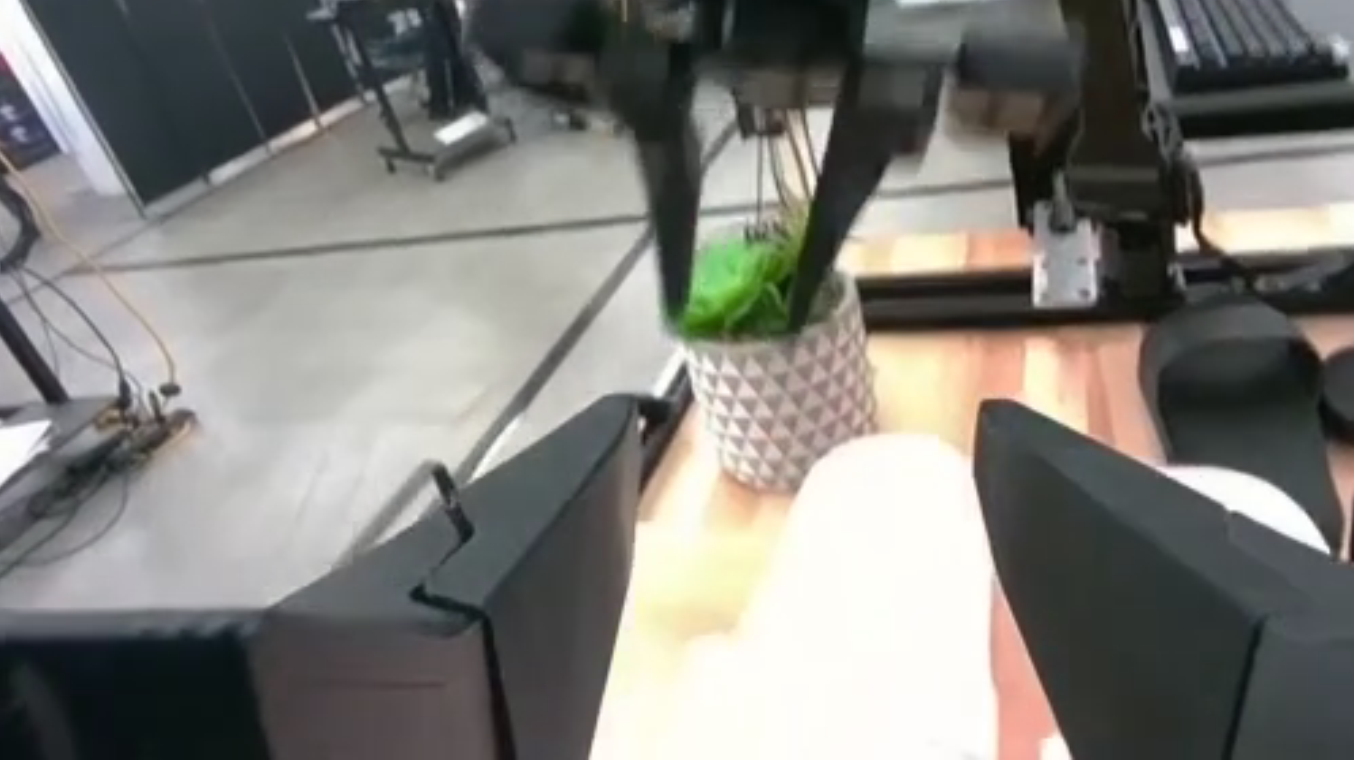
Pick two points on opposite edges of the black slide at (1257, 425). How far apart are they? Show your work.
Real size ~ 9.8 cm
Endpoints: (1163, 440), (1319, 416)
Apparent size = sqrt((1319 - 1163)**2 + (440 - 416)**2) = 158 px
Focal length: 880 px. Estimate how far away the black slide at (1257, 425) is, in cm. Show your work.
Distance from the camera = focal length * real size / apparent size = 880 * 9.8 / 158 = 54.6 cm
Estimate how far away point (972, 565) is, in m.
0.312
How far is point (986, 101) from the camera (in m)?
0.261
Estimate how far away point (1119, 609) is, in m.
0.075
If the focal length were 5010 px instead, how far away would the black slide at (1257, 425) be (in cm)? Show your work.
Distance from the camera = focal length * real size / apparent size = 5010 * 9.8 / 158 = 310.7 cm
